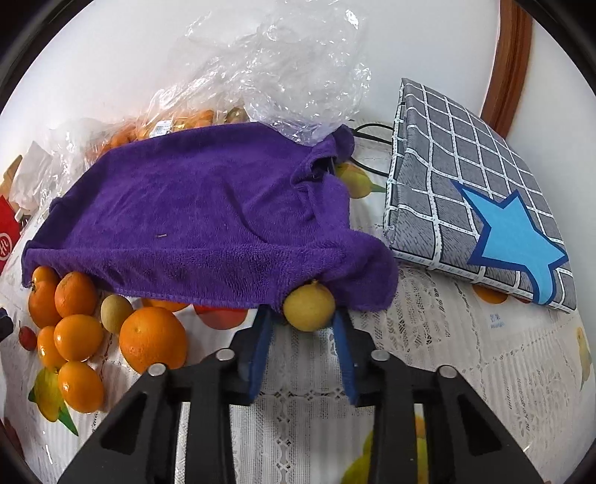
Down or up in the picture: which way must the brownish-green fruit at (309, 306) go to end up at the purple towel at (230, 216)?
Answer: Up.
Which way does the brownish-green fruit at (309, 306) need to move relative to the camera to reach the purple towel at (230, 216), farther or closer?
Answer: Farther.
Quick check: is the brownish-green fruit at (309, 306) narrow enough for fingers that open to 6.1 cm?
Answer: Yes.
